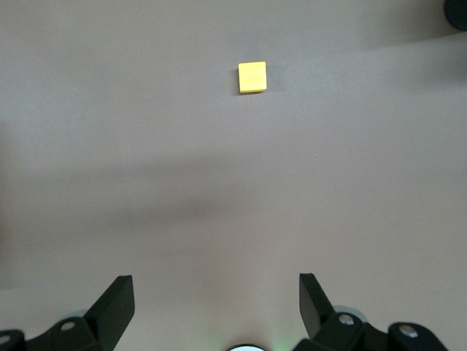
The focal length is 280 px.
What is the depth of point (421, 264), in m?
0.642
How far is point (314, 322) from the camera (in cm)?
12.0
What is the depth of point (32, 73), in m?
0.569
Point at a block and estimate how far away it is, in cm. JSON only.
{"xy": [253, 77], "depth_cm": 51.9}
